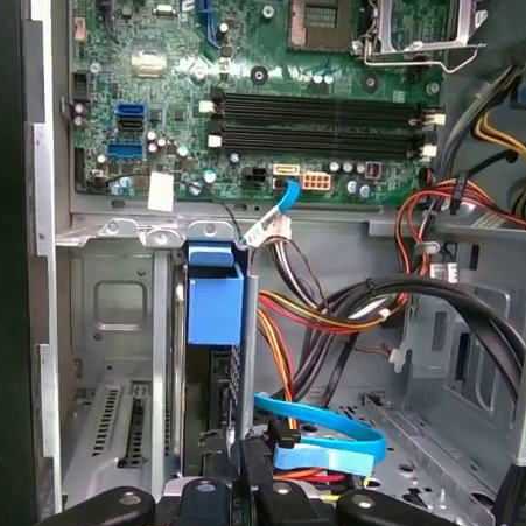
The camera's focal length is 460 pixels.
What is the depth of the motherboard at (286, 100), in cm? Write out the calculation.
Physical span ≈ 24.5 cm
Edge pixels: (70, 95), (438, 104)
Span in the image = √((438 − 70)² + (104 − 95)²) = 368 px
Distance = focal length × physical span / span in the image = 460 × 24.5 / 368 = 30.6 cm
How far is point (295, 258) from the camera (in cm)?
33.6
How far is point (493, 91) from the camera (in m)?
0.303
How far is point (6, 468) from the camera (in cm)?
16.7
